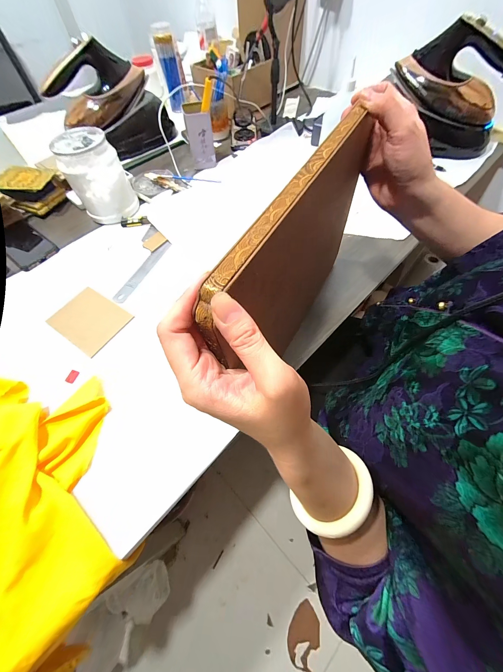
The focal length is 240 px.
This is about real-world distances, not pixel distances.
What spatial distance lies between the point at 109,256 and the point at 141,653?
1127mm

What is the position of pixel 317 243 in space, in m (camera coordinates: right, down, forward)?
(0.111, -0.155, 0.408)

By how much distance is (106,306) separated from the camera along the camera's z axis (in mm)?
450

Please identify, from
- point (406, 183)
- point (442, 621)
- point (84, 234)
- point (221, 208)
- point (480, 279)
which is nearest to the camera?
point (442, 621)

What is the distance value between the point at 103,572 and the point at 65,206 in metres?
0.748

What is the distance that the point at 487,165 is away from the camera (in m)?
0.617

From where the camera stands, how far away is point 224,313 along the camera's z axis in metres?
0.141

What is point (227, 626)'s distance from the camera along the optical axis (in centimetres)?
76.1

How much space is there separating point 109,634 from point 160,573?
0.131 meters

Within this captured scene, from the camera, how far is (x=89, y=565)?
26.7cm

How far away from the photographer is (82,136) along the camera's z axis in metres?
0.509

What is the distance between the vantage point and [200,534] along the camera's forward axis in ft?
2.843

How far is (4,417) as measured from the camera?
32.5cm

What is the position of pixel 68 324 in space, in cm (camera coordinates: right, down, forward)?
(-32.1, -2.0, 43.0)

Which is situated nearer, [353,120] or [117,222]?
[353,120]

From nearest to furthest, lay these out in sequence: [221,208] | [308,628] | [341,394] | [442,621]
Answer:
[442,621], [341,394], [221,208], [308,628]

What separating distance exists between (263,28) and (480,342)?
3.659ft

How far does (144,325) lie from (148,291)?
72mm

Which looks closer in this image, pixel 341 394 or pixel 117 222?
pixel 341 394

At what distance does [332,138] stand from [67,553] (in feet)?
1.646

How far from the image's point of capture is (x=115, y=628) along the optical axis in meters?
0.509

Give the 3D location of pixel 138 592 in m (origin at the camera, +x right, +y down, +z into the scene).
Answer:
(-0.258, 0.584, 0.559)
